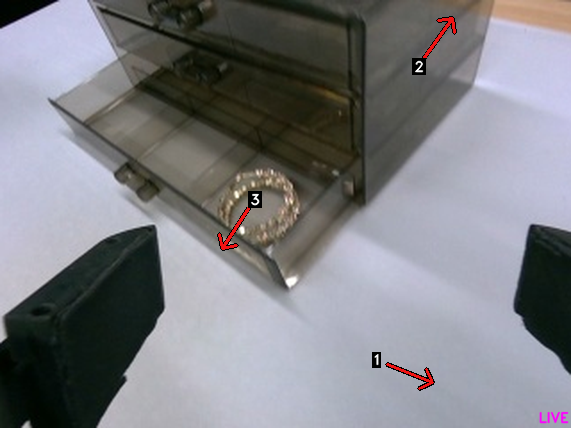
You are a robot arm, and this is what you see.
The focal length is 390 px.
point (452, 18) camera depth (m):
0.189
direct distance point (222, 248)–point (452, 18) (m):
0.167
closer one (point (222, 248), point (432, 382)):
point (432, 382)
